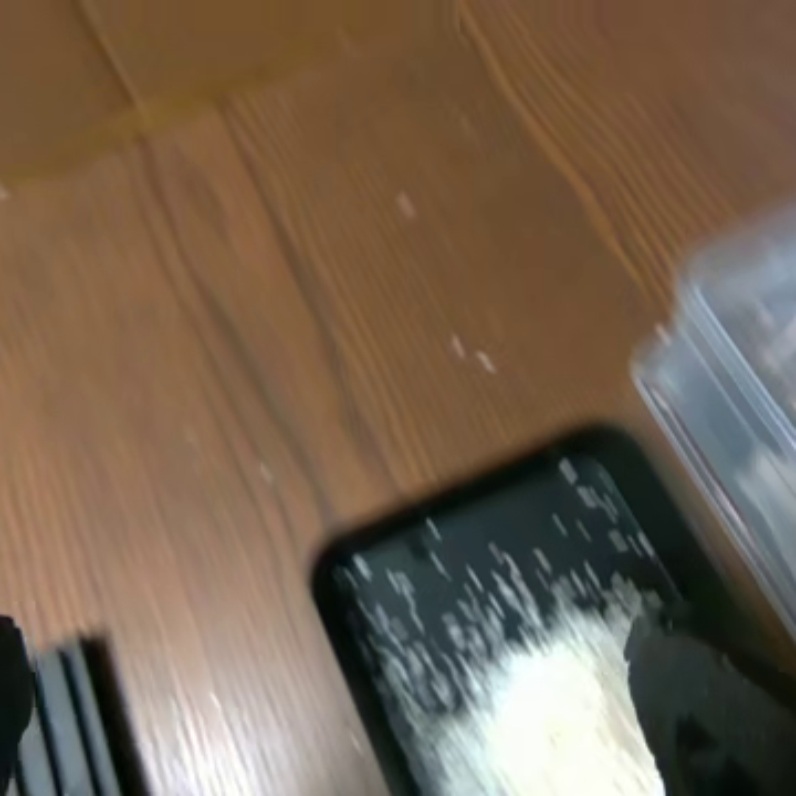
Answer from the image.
- How far must the arm move sideways so the gripper is aligned with the black tray at x=567, y=516? Answer in a sentence.
- Laterally, the black tray at x=567, y=516 lies away from the gripper tips by 136 mm to the right.
- Please estimate how far the black tray at x=567, y=516 lies ahead of the gripper tips along its pointing axis. Answer in a sentence.
- Along the tool axis, the black tray at x=567, y=516 sits beyond the tool tip by 259 mm.
